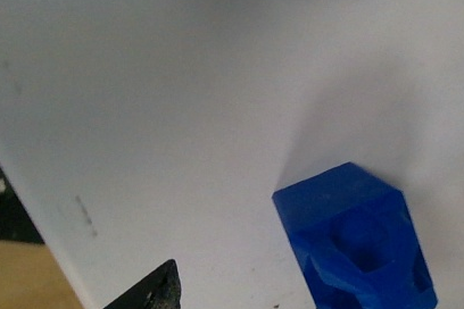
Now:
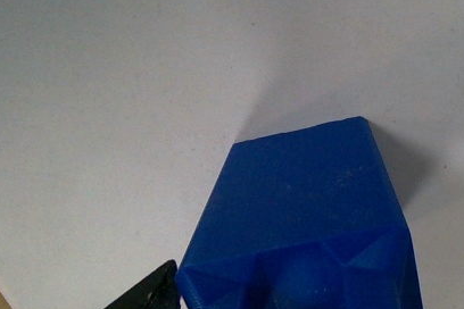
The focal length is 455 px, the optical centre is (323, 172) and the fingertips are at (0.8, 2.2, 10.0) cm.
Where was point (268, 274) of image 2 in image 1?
[337, 230]
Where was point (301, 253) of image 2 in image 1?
[352, 213]
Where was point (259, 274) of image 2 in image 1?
[334, 230]
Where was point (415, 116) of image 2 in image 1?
[382, 156]
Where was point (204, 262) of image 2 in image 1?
[303, 227]
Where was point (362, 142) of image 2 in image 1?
[357, 170]
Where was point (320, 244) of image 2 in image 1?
[360, 206]
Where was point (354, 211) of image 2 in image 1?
[371, 194]
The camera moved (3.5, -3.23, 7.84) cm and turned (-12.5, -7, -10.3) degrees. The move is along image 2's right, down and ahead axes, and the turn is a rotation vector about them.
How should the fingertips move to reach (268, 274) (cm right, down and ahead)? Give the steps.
In image 1: (337, 230)
Lens distortion: small
With the camera's turn undone = (337, 230) rotated by (12.5, 7, 10.3) degrees = (391, 137)
Disparity in y = 137 - 274 = -137 px
Pixels from centre = 137 - 172 = -35 px
Depth = (focal length * move down - pixels from centre * move ahead) / disparity = (455 * (-3.23) - (-35) * 7.84) / (-137) = (-1469.65 - (-274.4)) / (-137) = -1195.25 / (-137) = 8.7 cm
Right of the camera = (x - centre x) * depth / focal length = (268 - 323) * 8.7 / 455 = -1.1 cm
Down from the camera = (y - centre y) * depth / focal length = (274 - 172) * 8.7 / 455 = 2.0 cm
From the fingertips = (right, down, depth) - fingertips = (-1.1, 2.0, 8.7) - (0.8, 2.2, 10.0) = (-1.9, -0.2, -1.3) cm
Is that point where the fingertips would close? yes
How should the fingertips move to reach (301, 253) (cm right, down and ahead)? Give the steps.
In image 1: (352, 213)
Lens distortion: small
With the camera's turn undone = (352, 213) rotated by (12.5, 7, 10.3) degrees = (410, 123)
Disparity in y = 123 - 253 = -130 px
Pixels from centre = 123 - 172 = -49 px
Depth = (focal length * move down - pixels from centre * move ahead) / disparity = (455 * (-3.23) - (-49) * 7.84) / (-130) = (-1469.65 - (-384.16)) / (-130) = -1085.49 / (-130) = 8.3 cm
Right of the camera = (x - centre x) * depth / focal length = (301 - 323) * 8.3 / 455 = -0.4 cm
Down from the camera = (y - centre y) * depth / focal length = (253 - 172) * 8.3 / 455 = 1.5 cm
From the fingertips = (right, down, depth) - fingertips = (-0.4, 1.5, 8.3) - (0.8, 2.2, 10.0) = (-1.2, -0.7, -1.7) cm
Is that point where the fingertips would close? maybe
